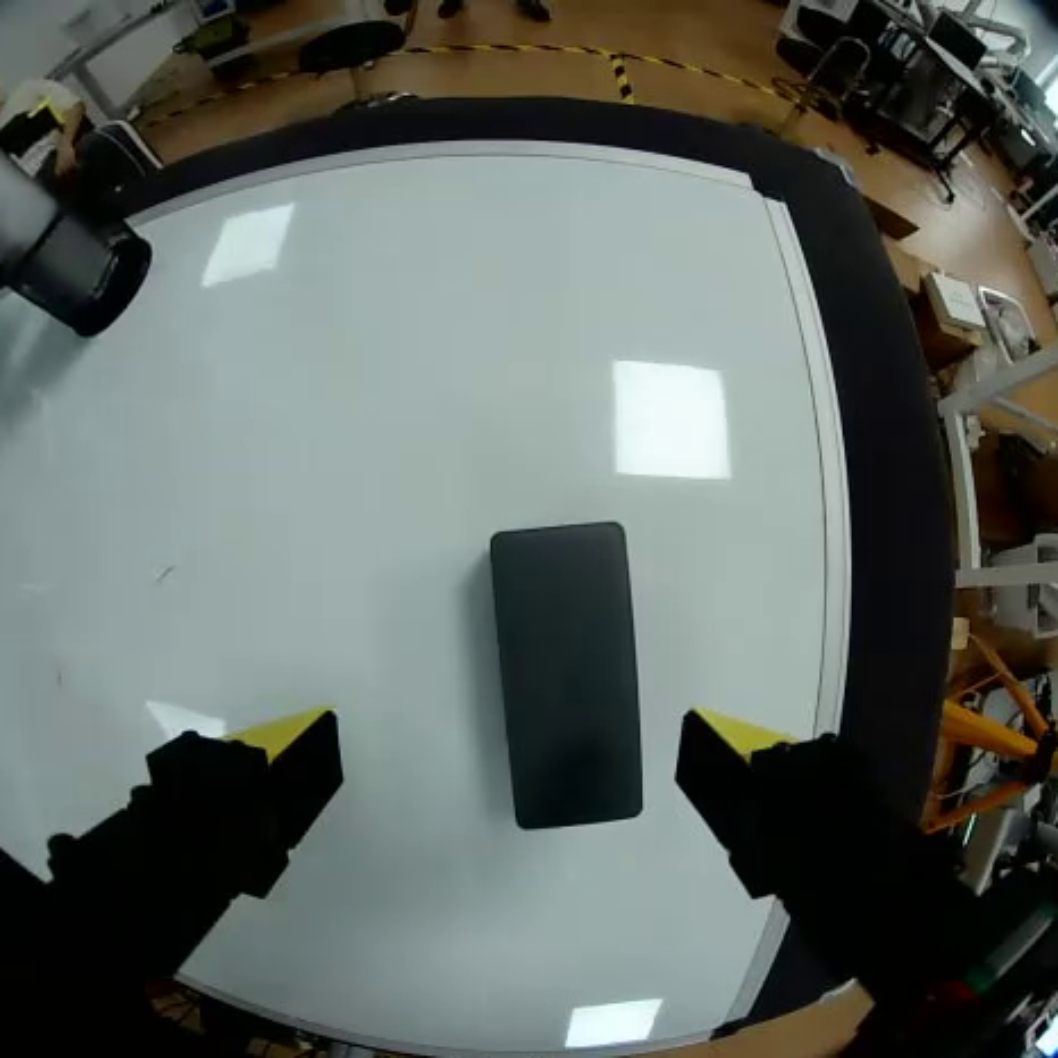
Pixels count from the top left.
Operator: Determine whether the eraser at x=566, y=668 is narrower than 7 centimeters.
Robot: yes
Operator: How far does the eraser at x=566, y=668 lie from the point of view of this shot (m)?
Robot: 0.152 meters
